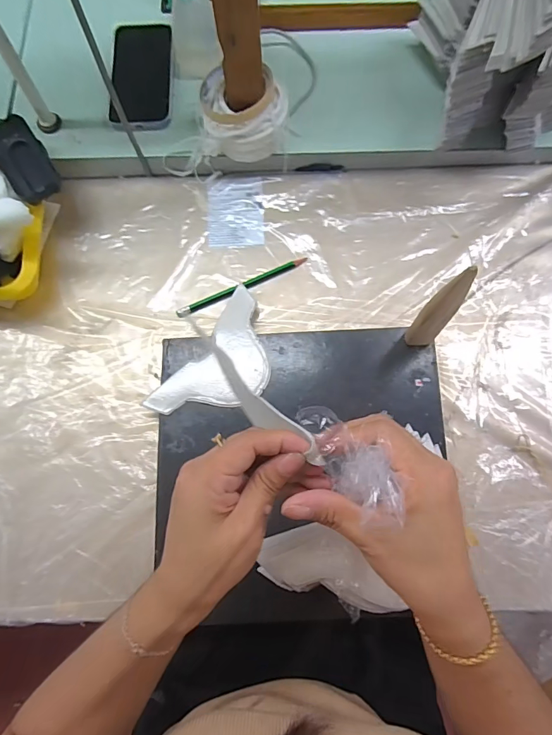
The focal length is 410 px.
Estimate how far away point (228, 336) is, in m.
0.446
